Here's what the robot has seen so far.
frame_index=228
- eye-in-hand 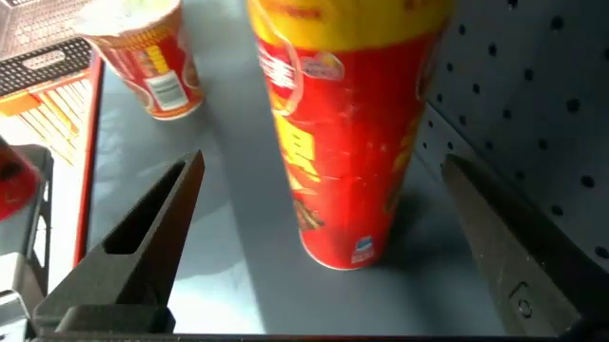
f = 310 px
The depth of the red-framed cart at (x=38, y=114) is 27.3 inches.
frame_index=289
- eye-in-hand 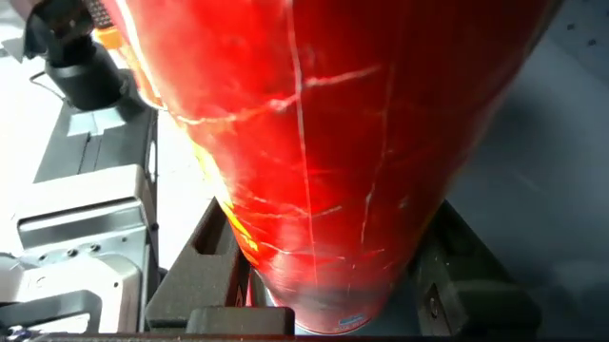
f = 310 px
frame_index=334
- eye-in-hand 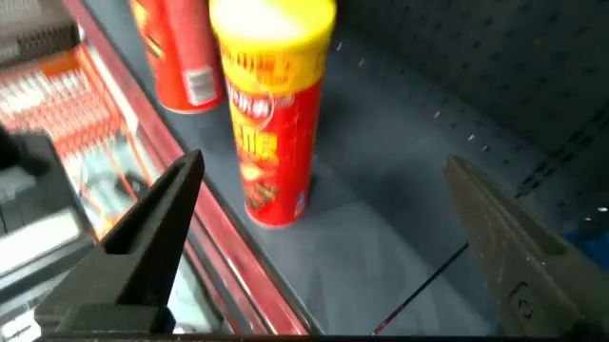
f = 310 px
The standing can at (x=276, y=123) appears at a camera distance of 7.9 inches.
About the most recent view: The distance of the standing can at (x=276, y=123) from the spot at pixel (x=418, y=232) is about 8.4 inches.
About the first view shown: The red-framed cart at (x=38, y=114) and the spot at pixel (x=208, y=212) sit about 26.8 inches from each other.
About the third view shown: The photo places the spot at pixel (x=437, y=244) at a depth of 12.7 inches.
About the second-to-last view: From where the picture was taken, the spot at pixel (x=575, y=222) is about 7.7 inches away.
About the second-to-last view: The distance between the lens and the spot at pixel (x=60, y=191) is 14.7 inches.
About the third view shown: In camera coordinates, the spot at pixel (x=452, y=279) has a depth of 11.9 inches.
